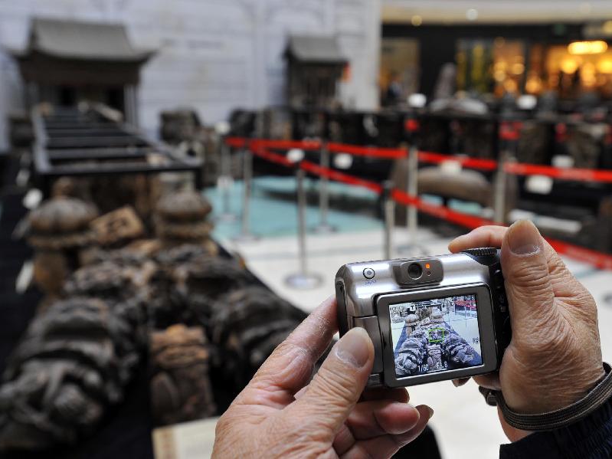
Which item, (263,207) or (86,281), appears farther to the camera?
(263,207)

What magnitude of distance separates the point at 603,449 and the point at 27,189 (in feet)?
26.7

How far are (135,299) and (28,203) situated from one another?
143 cm

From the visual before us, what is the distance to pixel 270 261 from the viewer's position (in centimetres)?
584

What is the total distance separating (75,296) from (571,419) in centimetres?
268

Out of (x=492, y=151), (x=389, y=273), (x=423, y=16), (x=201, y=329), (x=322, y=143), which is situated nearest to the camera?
(x=389, y=273)

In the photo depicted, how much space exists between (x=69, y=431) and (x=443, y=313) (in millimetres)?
1942

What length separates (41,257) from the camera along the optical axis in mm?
3785

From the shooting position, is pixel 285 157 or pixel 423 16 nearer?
pixel 285 157

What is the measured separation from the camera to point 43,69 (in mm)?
10031

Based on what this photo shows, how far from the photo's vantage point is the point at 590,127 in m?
5.53

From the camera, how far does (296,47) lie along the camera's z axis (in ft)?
43.6

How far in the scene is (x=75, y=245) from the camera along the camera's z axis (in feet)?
12.4

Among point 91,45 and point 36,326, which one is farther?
point 91,45

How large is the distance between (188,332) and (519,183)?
18.4 feet

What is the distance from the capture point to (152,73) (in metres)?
12.3

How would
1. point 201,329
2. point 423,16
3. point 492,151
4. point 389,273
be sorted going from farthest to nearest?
point 423,16 → point 492,151 → point 201,329 → point 389,273

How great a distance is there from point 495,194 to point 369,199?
2672mm

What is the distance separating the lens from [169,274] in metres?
3.25

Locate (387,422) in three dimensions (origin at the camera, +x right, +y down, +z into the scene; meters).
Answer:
(0.11, 0.27, 0.82)

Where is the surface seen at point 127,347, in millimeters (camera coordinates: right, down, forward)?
(-825, 546, 2763)

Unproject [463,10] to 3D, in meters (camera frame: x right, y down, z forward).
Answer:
(4.99, -6.95, 18.70)

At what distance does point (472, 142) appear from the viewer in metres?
6.05
